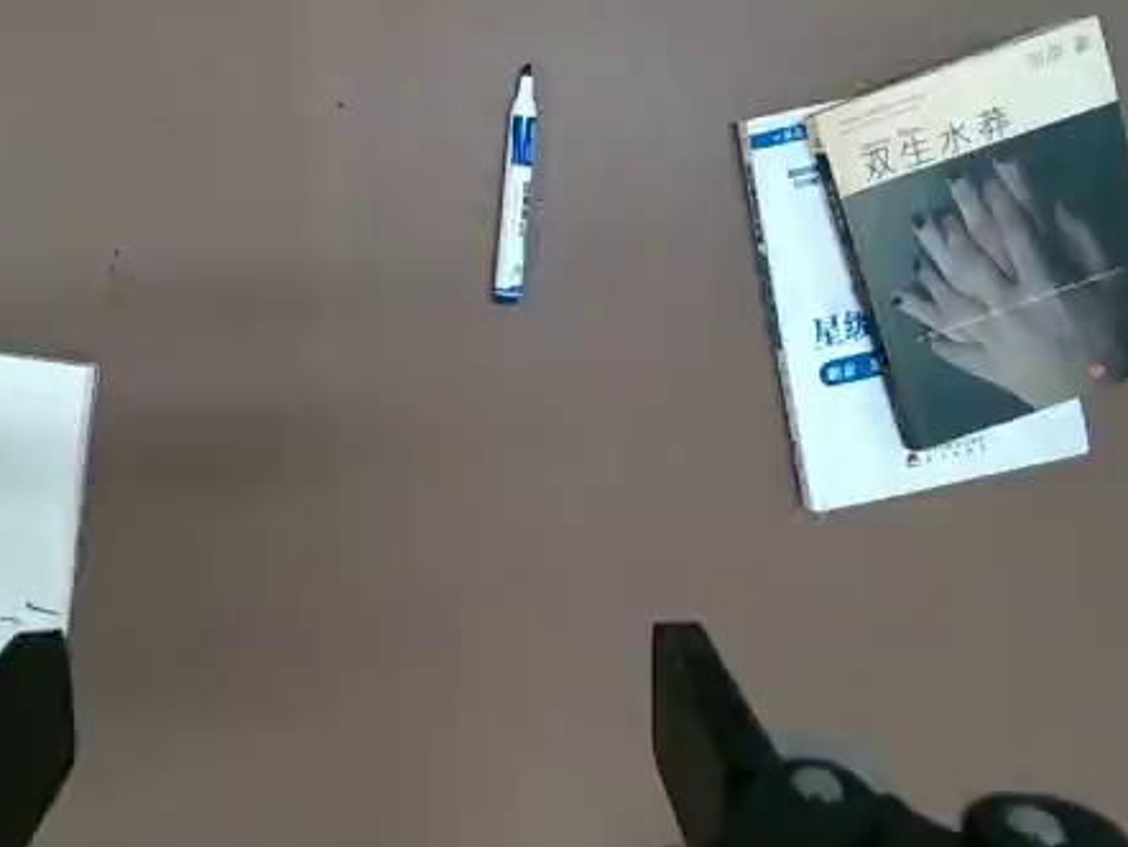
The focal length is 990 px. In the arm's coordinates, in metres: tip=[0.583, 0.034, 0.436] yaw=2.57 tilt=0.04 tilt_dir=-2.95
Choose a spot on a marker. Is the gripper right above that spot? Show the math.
Marker: at (519, 121)
Going straight down, the gripper lands at: (393, 312)
Error right in the image ~ 0.073 m
Error up in the image ~ 0.110 m
Image right, in the arm's axes = (cos(yaw), sin(yaw)) = (cos(2.57), sin(2.57)) = (-0.841, 0.541)
Image up, in the arm's axes = (-sin(yaw), cos(yaw)) = (-0.541, -0.841)
Move = error right * image right + error up * image up = 0.073 * (-0.841, 0.541) + 0.110 * (-0.541, -0.841) = (-0.121, -0.053) m
Target = tip + move = (0.583, 0.034) + (-0.121, -0.053) = (0.462, -0.019) m
Length of the move = sqrt((-0.121)**2 + (-0.053)**2) = 0.132 m
Lined up (within 0.02 m)? 0.132 >= 0.02, so no
